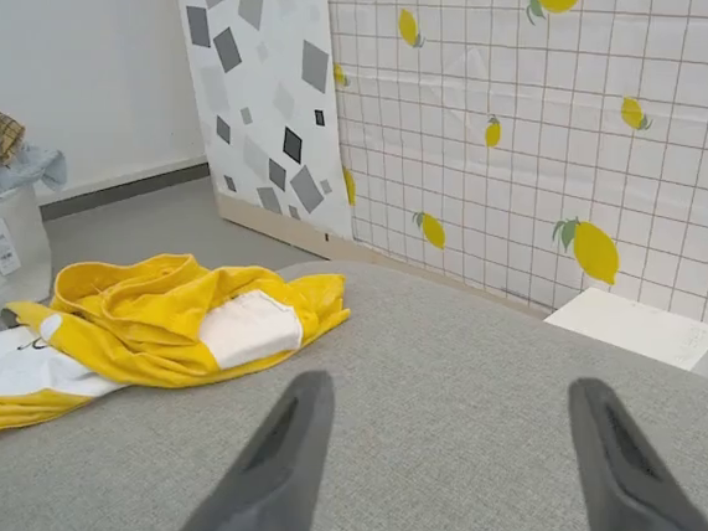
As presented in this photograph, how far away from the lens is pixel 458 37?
1.002 m

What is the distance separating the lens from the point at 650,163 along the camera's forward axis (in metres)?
0.832

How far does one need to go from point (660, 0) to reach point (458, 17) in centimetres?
32.2

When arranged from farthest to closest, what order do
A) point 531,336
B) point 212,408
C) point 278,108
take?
point 278,108
point 531,336
point 212,408

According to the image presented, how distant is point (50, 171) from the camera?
141.7 centimetres

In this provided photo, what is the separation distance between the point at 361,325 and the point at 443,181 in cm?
71.3

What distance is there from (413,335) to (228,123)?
4.084ft

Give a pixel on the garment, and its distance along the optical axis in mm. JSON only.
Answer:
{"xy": [119, 339], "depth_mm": 409}

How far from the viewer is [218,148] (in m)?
1.645

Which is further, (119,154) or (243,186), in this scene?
(119,154)

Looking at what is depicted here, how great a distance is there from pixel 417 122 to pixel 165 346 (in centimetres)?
82.6

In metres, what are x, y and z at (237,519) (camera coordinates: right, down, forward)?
(-0.015, 0.033, 0.078)

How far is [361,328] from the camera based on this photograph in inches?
18.16

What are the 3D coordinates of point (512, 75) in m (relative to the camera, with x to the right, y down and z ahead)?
(0.246, -0.291, 0.951)

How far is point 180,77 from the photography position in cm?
203.6

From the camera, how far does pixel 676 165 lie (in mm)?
806

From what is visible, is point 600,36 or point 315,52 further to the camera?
point 315,52

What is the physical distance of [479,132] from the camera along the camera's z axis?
3.386 ft
